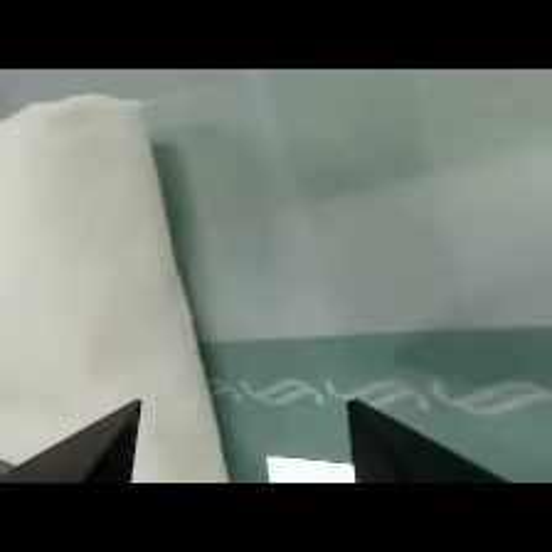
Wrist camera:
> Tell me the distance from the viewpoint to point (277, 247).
0.171 meters
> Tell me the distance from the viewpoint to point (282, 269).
0.173 meters
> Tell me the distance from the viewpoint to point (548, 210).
0.124 meters
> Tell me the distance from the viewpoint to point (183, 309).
0.201 meters
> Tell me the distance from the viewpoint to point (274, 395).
0.192 meters
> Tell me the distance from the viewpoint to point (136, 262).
0.197 meters
